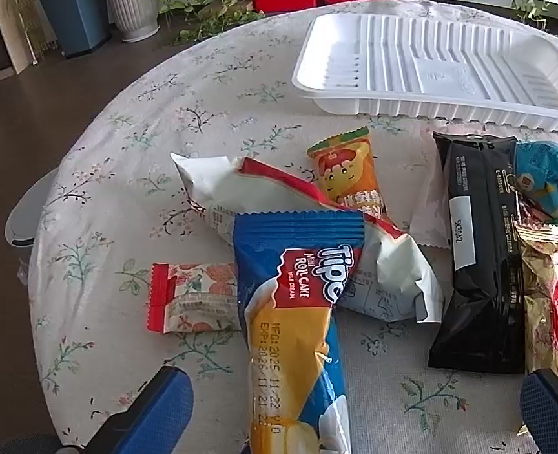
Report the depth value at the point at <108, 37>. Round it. 236 centimeters
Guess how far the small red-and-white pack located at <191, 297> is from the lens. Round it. 21 centimeters
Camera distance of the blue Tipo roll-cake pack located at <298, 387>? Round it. 15 centimeters
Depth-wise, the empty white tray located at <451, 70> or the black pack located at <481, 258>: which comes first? the black pack
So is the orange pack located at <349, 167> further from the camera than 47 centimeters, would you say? no
